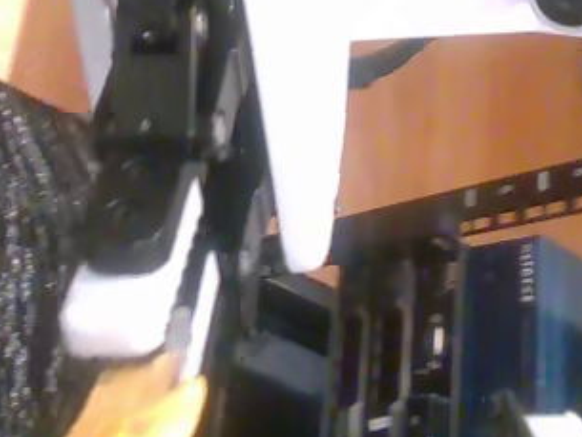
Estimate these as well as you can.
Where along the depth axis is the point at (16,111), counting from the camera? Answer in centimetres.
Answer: It's about 65.5 centimetres away.
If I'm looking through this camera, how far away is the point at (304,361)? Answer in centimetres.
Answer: Roughly 71.6 centimetres.
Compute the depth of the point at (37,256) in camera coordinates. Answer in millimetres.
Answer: Around 650 millimetres.
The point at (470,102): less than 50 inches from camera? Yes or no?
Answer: No
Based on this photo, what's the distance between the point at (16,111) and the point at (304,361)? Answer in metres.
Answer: 0.230 metres
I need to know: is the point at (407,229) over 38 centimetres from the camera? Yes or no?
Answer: Yes
